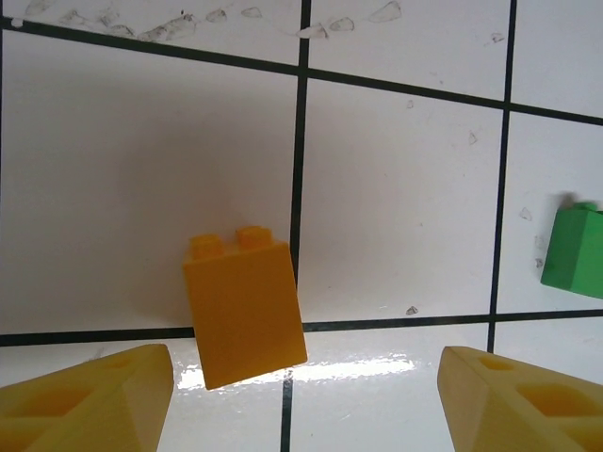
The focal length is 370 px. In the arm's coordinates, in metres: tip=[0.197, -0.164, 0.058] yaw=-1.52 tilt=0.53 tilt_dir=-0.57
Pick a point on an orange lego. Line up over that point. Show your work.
Orange lego: pixel (243, 312)
Spot straight below the gripper: (283, 338)
Offset right in the image ~ -0.013 m
Offset up in the image ~ 0.010 m
Image right, in the arm's axes = (cos(yaw), sin(yaw)) = (cos(-1.52), sin(-1.52)) = (0.051, -0.999)
Image up, in the arm's axes = (-sin(yaw), cos(yaw)) = (0.999, 0.051)
Move = offset right * image right + offset up * image up = -0.013 * (0.051, -0.999) + 0.010 * (0.999, 0.051) = (0.009, 0.013) m
Target = tip + move = (0.197, -0.164) + (0.009, 0.013) = (0.206, -0.151) m
Length of the move = sqrt(0.009**2 + 0.013**2) = 0.016 m
Lined up to begin with (within 0.02 m)? 0.016 < 0.02, so yes
